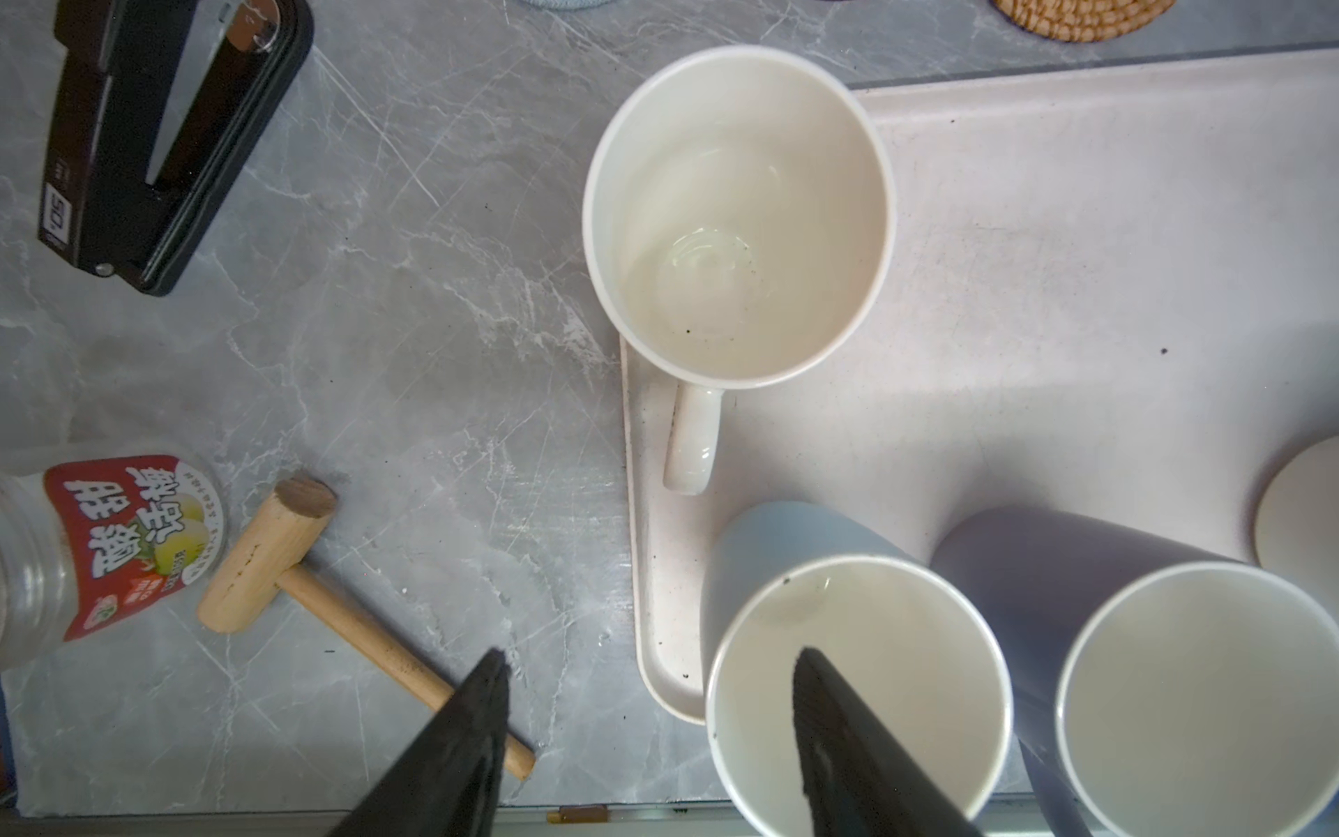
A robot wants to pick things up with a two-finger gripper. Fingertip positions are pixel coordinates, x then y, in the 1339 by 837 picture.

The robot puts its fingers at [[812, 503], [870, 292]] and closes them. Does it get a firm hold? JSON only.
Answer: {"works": false, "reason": "finger_hits_object"}

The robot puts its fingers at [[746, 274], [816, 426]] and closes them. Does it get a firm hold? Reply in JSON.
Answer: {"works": true}

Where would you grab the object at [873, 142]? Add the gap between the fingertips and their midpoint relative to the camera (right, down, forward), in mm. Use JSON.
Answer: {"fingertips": [[587, 324], [863, 332]], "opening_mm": 90, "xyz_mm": [23, -25, 154]}

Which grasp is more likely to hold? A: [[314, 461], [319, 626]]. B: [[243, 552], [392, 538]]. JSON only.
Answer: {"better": "A", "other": "finger_hits_object"}

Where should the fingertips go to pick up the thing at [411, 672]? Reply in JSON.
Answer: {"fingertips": [[326, 638], [331, 462]]}

